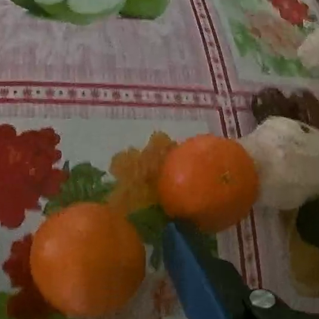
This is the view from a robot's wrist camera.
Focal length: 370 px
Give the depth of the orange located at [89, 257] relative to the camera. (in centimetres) 9.6 cm
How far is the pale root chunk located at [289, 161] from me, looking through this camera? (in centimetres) 13.1 cm
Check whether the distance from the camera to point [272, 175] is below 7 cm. no
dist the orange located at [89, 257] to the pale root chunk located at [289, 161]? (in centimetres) 7.9 cm
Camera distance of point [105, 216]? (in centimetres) 10.5 cm
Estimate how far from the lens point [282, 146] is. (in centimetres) 13.1 cm
